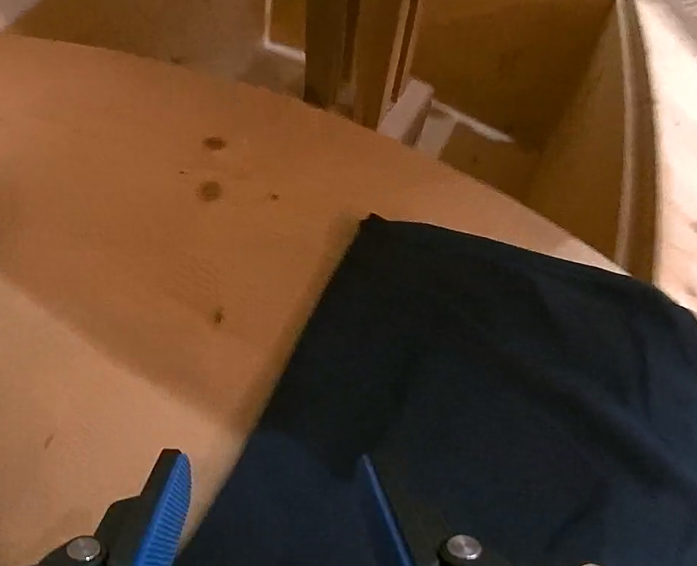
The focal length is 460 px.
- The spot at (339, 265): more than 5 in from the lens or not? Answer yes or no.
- Yes.
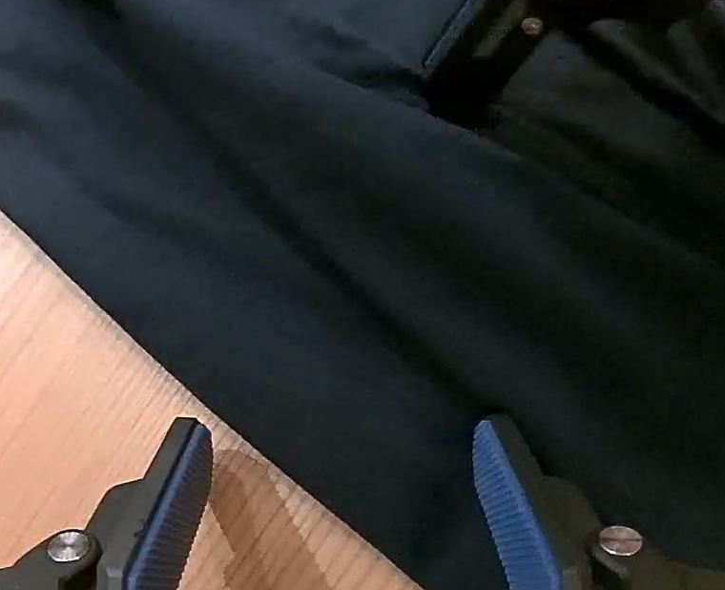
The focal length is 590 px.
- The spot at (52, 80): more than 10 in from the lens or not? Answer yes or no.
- No.
